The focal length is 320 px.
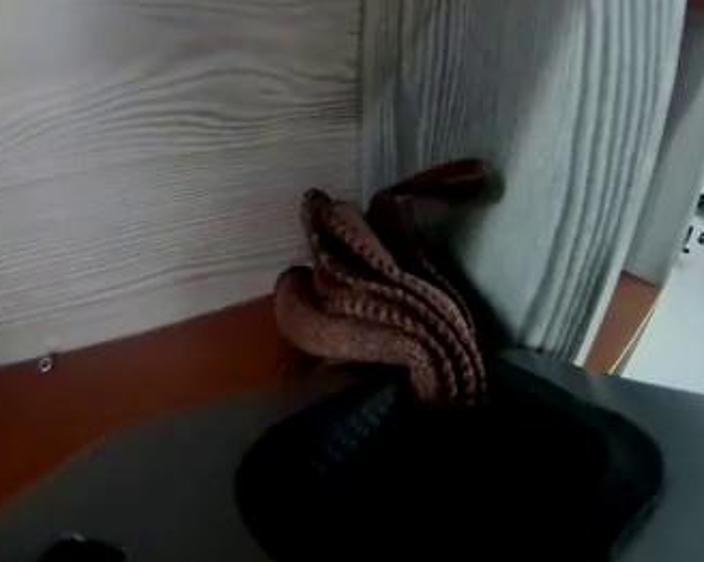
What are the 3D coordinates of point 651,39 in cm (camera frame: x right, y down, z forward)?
(6.0, -4.7, 3.4)

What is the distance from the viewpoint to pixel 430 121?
10.2cm

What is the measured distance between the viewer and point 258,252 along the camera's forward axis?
0.554 ft

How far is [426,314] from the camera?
0.296 feet

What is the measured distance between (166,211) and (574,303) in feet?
0.526

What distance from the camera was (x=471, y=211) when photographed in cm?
10.6

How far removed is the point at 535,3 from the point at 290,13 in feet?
0.345

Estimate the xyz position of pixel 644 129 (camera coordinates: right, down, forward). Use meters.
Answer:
(0.062, -0.030, 0.045)

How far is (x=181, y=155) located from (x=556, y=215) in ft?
0.471

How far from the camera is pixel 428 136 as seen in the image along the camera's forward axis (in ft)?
0.348

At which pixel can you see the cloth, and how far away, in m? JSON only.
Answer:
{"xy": [385, 290], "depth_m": 0.092}

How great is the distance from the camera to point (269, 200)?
15.7cm

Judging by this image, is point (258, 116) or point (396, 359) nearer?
point (396, 359)

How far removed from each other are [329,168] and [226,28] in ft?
0.262

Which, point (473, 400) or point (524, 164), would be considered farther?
point (473, 400)

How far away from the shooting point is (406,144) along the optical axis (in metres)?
0.119

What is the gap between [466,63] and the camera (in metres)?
0.078

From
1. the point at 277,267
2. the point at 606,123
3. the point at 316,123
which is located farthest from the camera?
the point at 277,267
